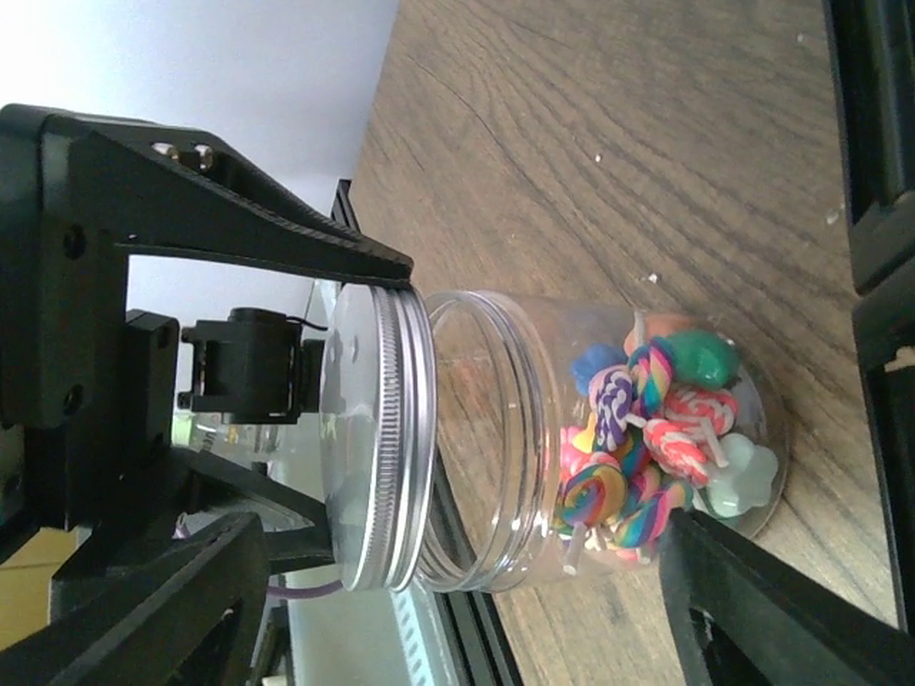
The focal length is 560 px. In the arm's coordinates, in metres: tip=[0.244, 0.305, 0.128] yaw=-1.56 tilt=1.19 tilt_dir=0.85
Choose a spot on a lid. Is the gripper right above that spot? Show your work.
Lid: at (376, 410)
Where the gripper would land: (853, 519)
Error right in the picture ≈ -0.024 m
Error up in the picture ≈ 0.024 m
Picture right, in the arm's axes = (cos(yaw), sin(yaw)) = (cos(-1.56), sin(-1.56)) = (0.011, -1.000)
Picture up, in the arm's axes = (-sin(yaw), cos(yaw)) = (1.000, 0.011)
Move = error right × picture right + error up × picture up = -0.024 × (0.011, -1.000) + 0.024 × (1.000, 0.011) = (0.024, 0.024) m
Target = tip + move = (0.244, 0.305) + (0.024, 0.024) = (0.268, 0.329) m
Length of the move = √(0.024² + 0.024²) = 0.034 m
Lined up (within 0.02 m)? 0.034 ≥ 0.02, so no
